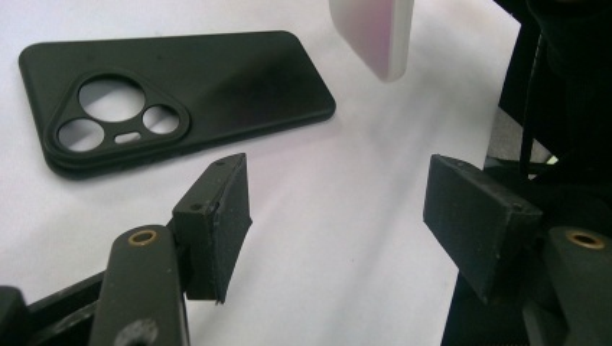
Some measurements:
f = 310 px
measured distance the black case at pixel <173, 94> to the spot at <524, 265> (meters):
0.171
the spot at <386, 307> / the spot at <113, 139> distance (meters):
0.168
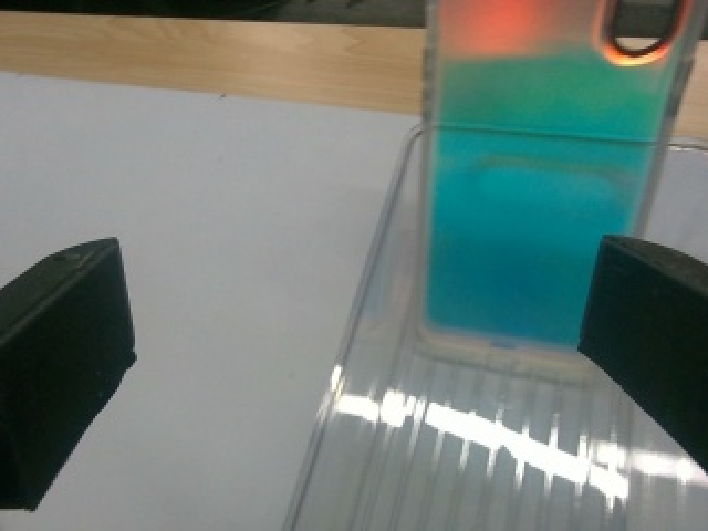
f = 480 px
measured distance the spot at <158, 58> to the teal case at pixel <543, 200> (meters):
0.353
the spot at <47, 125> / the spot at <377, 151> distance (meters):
0.253
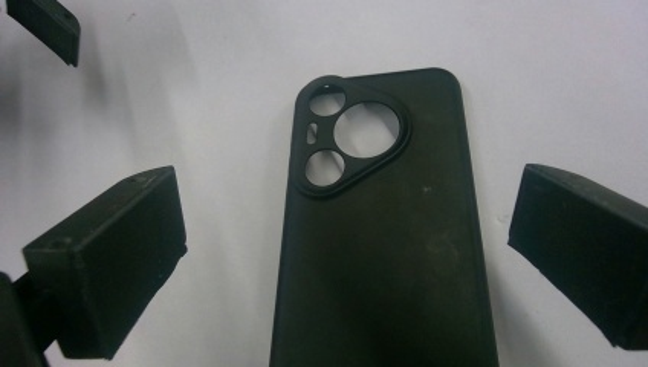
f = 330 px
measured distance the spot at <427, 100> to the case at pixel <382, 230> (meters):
0.063
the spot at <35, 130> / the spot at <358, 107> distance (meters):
0.216
